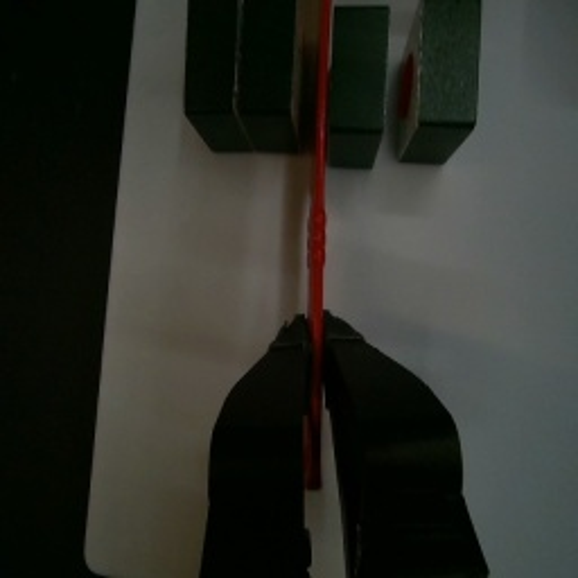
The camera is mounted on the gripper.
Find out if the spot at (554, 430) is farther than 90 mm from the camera yes
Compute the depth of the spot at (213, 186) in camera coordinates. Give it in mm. 171 mm
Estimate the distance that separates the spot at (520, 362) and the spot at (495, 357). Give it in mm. 11 mm
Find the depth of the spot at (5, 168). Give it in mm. 181 mm
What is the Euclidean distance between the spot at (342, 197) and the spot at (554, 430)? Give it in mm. 125 mm
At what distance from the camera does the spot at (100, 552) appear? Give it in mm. 175 mm
